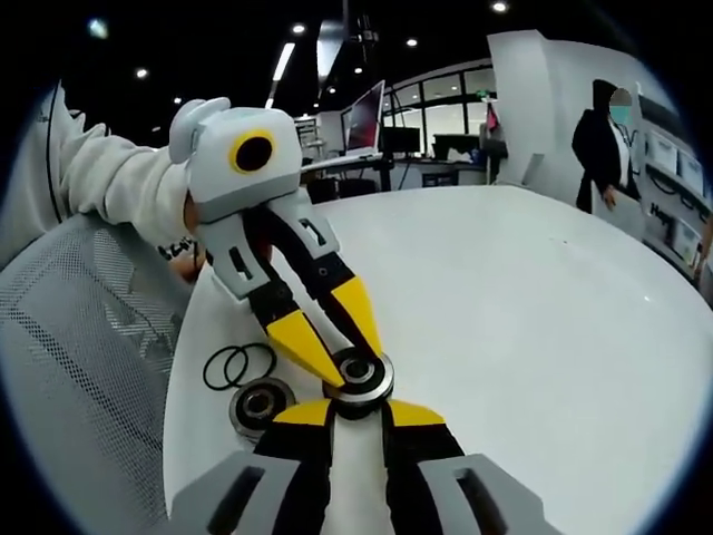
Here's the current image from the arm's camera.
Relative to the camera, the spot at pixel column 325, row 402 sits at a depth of 101mm.
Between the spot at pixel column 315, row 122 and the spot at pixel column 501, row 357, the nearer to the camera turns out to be the spot at pixel column 501, row 357.
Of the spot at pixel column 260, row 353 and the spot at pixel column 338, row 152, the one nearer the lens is the spot at pixel column 260, row 353.
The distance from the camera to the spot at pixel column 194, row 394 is 129mm.
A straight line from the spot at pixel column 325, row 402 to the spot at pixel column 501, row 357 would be 126mm long.
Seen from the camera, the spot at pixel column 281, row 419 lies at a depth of 83mm.
